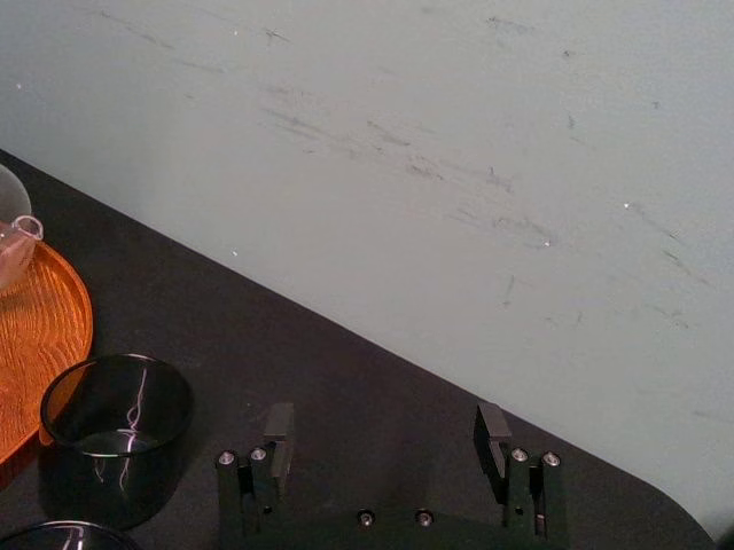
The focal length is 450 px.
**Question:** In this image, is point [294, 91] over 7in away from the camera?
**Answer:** Yes.

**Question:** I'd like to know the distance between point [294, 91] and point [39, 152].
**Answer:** About 12.7in.

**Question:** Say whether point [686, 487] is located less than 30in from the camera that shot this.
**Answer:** Yes.

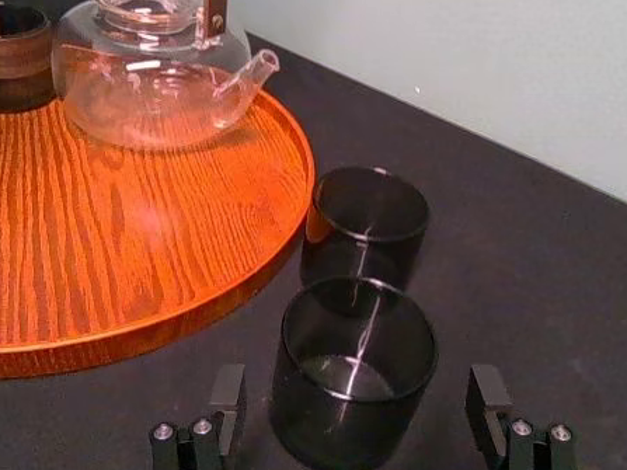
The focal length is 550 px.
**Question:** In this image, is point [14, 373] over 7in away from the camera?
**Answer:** Yes.

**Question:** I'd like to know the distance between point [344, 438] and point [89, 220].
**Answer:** About 8.2in.

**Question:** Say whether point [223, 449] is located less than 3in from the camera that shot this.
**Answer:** No.

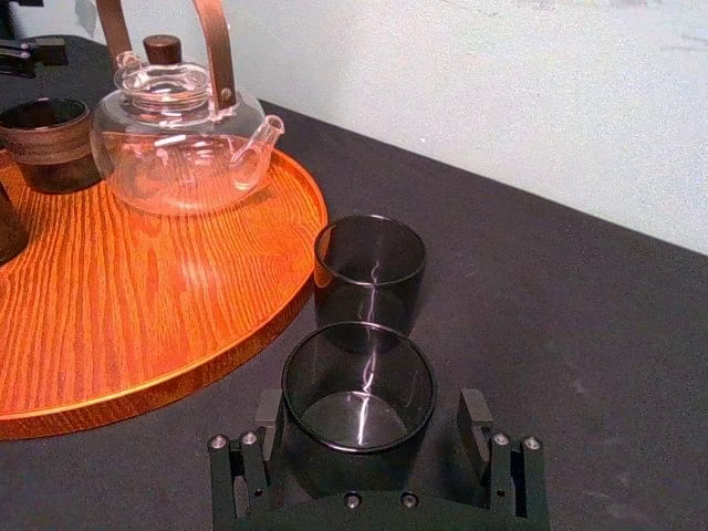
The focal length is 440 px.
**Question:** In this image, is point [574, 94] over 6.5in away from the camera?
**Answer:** Yes.

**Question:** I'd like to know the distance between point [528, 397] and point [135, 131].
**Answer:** About 12.7in.

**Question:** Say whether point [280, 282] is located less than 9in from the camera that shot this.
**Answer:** No.

